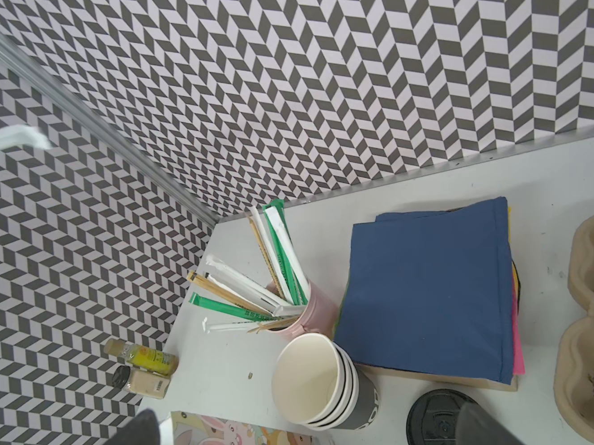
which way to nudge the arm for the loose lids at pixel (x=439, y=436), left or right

right

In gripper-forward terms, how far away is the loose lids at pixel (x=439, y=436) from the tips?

approximately 13.6cm

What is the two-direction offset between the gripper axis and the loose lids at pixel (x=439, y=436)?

right: 15.8cm and down: 20.8cm

